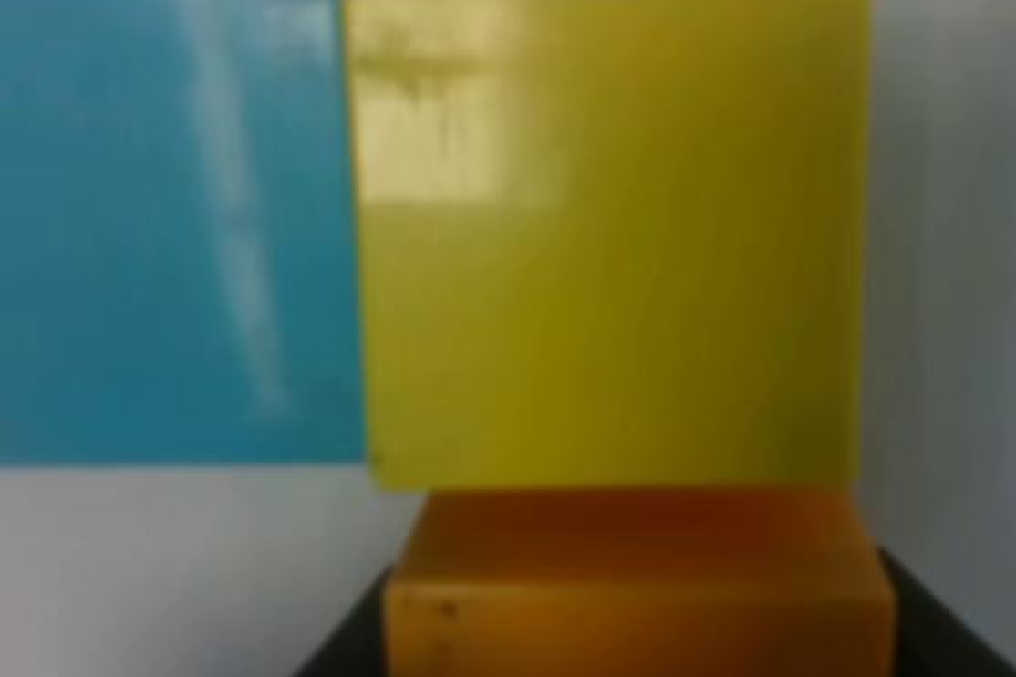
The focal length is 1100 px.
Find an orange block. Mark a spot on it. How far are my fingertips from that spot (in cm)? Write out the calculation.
Where the fingertips would meet: at (622, 621), depth ≈ 12.0 cm
Orange block: at (639, 650), depth ≈ 9.4 cm
Forward = object depth - fingertip depth = 9.4 - 12.0 = -2.6 cm
Right of the fingertips ≈ 0.0 cm
Down from the fingertips ≈ -0.4 cm
Straight-line distance = sqrt(forward^2 + right^2 + down^2) = sqrt((-2.6)^2 + 0.0^2 + (-0.4)^2) = 2.6 cm
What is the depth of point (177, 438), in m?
0.092
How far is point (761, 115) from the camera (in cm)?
8.2
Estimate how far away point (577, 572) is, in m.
0.095
